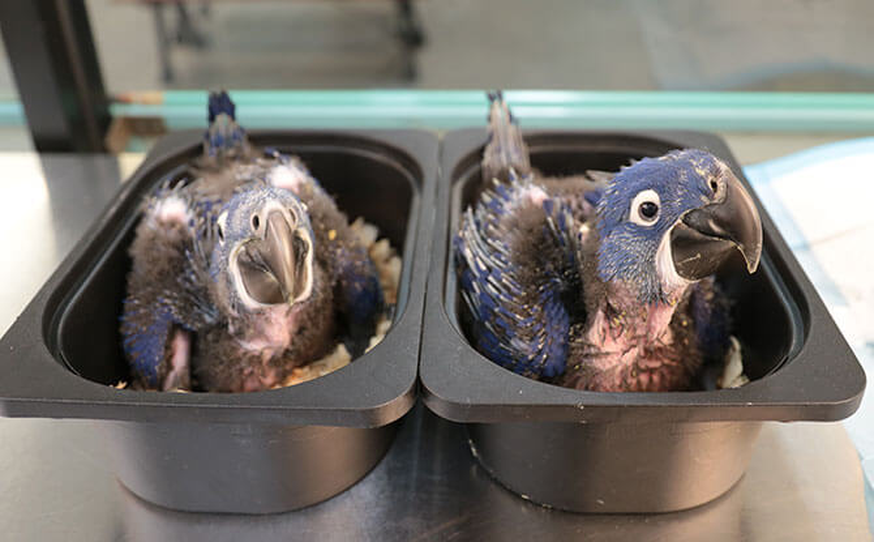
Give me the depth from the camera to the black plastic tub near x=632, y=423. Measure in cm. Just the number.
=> 45.1
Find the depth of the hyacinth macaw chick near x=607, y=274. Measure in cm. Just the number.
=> 47.5
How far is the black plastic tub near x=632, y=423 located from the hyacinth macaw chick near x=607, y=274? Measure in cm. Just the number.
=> 6.3
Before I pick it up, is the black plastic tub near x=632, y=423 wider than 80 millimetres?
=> yes
